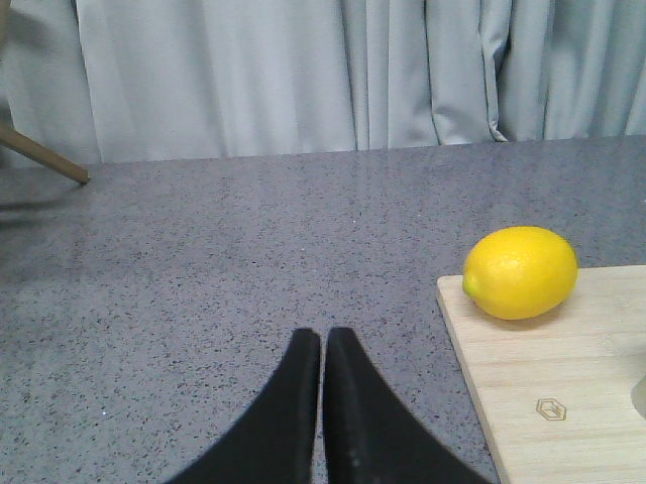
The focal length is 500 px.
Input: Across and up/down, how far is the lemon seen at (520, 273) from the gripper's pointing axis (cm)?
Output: 14 cm right, 8 cm down
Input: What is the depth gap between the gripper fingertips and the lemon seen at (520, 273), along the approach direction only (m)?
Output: about 0.21 m
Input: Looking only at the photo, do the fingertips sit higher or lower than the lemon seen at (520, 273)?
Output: lower
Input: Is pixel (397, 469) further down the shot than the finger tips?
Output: yes
